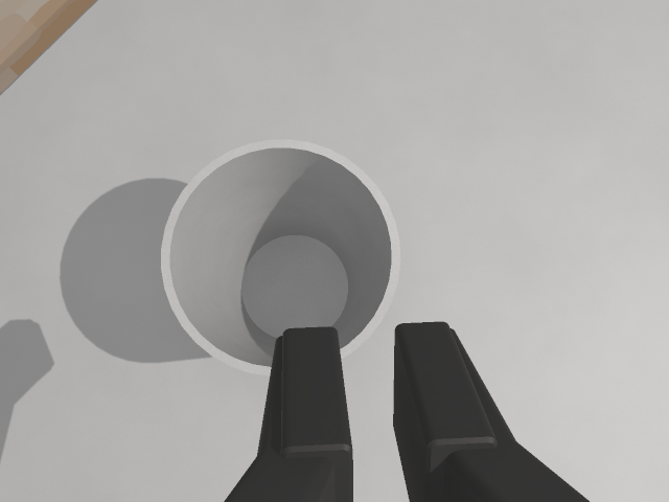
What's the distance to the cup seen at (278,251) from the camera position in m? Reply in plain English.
About 0.340 metres.
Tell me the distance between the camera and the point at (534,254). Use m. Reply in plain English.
Around 0.345 metres.
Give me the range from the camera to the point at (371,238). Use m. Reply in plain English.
Roughly 0.269 metres.
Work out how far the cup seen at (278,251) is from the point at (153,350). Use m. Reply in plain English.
approx 0.075 metres
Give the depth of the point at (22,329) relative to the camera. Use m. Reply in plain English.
That's 0.338 metres.
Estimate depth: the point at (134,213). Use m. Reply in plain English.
Maybe 0.347 metres.
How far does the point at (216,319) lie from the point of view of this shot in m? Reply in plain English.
The camera is 0.273 metres from the point at (216,319).
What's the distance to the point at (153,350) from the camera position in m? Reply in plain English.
It's 0.337 metres away.
